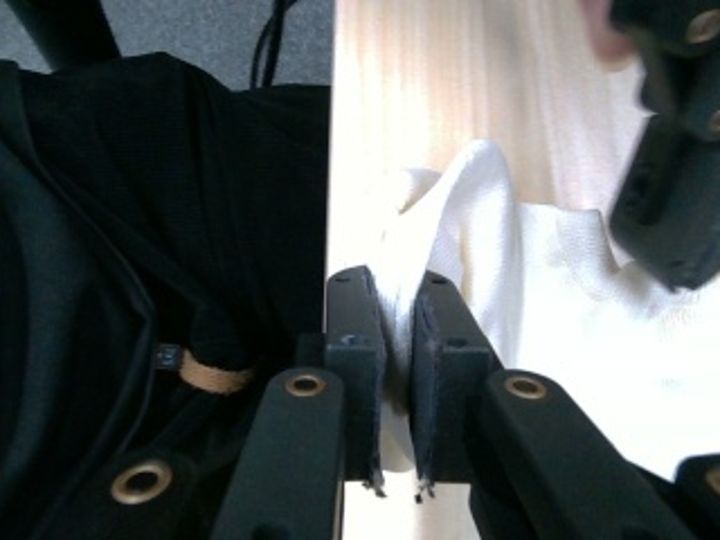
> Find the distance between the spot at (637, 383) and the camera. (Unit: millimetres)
165 mm
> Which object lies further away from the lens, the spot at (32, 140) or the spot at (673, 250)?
the spot at (32, 140)
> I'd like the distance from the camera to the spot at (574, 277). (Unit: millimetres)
169 mm
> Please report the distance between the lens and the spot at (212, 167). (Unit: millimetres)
266 mm
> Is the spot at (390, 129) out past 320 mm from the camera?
no
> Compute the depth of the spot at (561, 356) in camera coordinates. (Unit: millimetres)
167 mm
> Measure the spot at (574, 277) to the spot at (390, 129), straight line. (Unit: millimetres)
86 mm
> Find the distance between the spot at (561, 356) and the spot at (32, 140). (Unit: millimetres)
257 mm
